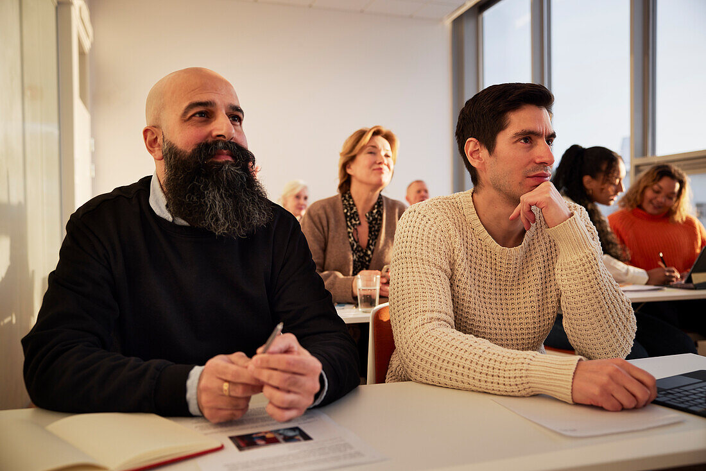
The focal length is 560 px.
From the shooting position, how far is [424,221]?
1.50m

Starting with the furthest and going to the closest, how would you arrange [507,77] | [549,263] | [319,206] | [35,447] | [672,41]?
1. [507,77]
2. [672,41]
3. [319,206]
4. [549,263]
5. [35,447]

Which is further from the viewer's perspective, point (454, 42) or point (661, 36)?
point (454, 42)

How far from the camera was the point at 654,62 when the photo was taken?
4703mm

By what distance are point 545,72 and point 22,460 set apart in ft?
19.7

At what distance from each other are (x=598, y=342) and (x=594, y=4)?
469 centimetres

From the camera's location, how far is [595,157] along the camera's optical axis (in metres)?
3.61

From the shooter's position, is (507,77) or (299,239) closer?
(299,239)

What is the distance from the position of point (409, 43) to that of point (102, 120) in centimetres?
377

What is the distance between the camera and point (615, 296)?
1.48m

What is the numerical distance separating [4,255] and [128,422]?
1128mm

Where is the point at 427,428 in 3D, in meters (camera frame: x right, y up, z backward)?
(0.12, -0.32, -0.93)

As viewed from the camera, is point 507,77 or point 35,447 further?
point 507,77

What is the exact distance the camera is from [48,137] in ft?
9.52

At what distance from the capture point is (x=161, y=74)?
6.11 metres

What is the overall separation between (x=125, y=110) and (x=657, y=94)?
5.16 m

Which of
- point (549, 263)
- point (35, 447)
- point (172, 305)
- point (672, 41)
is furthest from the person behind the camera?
point (672, 41)

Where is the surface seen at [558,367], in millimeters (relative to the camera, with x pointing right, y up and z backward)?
(391, -251, -1070)

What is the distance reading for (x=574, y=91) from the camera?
5.46 metres

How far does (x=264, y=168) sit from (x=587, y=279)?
535cm

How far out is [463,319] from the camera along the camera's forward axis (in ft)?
4.84

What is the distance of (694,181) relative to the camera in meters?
4.32

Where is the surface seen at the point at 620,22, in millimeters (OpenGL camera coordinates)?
(2333, 1858, -4887)
